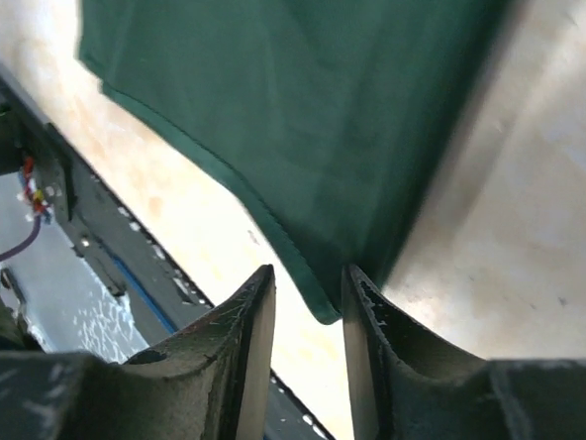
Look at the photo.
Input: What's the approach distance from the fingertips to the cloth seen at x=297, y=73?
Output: 6.3 centimeters ahead.
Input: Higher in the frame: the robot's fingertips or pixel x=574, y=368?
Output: The robot's fingertips are higher in the frame.
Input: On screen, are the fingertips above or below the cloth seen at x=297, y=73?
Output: The fingertips appear below the cloth seen at x=297, y=73 in the picture.
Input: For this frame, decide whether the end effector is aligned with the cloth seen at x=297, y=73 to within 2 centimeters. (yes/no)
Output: No.
